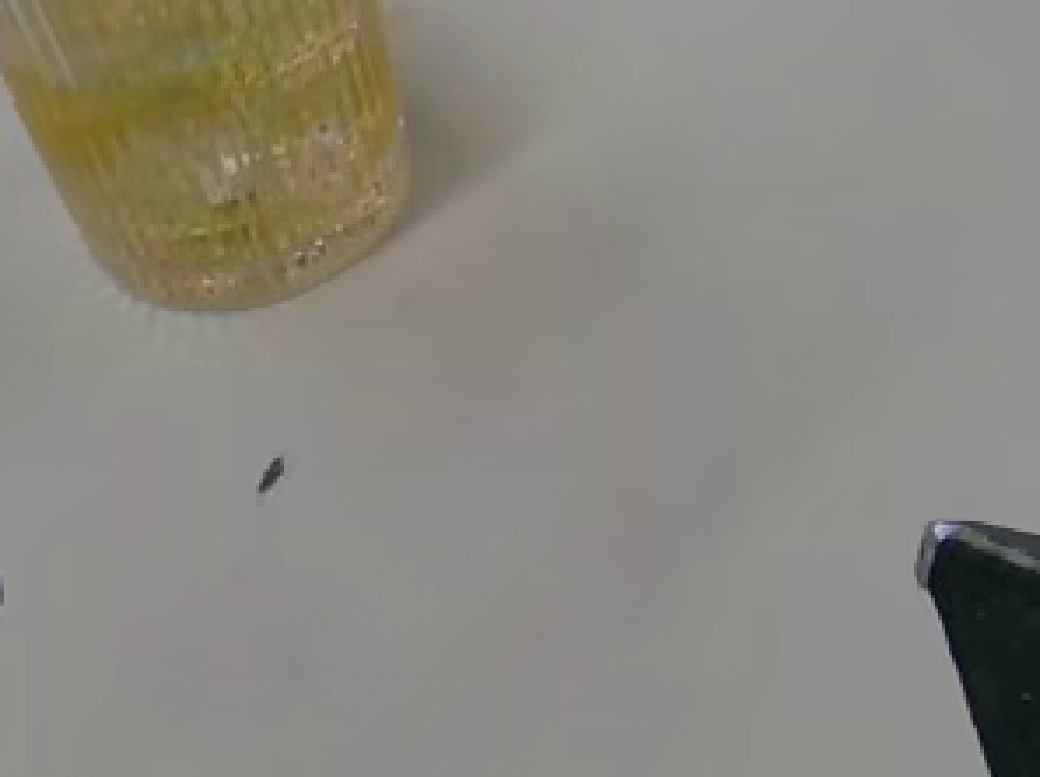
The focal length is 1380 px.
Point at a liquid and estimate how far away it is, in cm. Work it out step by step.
Pixel: (204, 89)
Endpoints: (24, 123), (383, 45)
Span in the image = sqrt((383 - 24)^2 + (123 - 45)^2) = 367 px
True span ≈ 6.3 cm
Distance = focal length * true span / span in the image = 1380 * 6.3 / 367 = 23.7 cm
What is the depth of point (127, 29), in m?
0.21
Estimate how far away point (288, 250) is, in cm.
24.9
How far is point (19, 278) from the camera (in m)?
0.27
